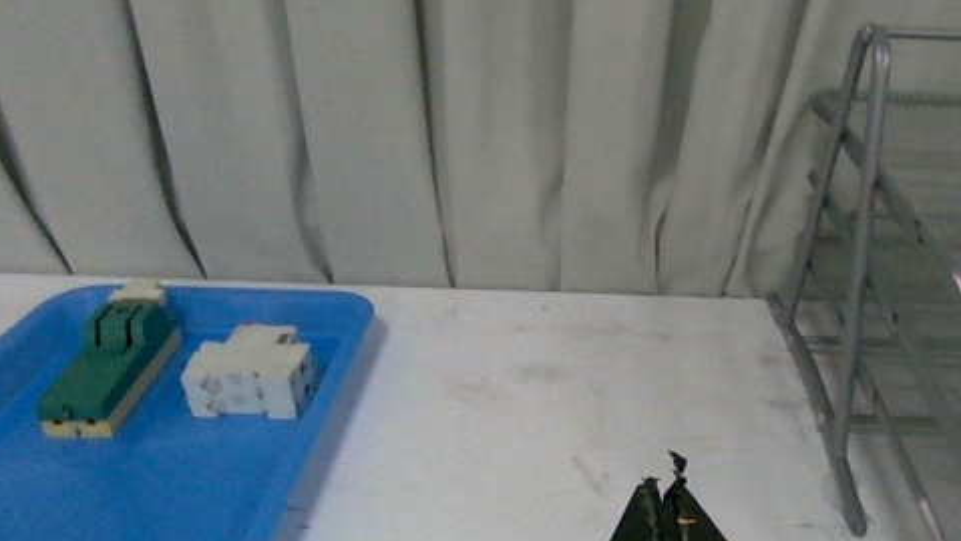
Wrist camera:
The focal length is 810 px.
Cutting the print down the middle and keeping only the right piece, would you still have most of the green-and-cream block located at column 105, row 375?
No.
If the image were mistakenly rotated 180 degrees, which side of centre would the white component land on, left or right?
Right.
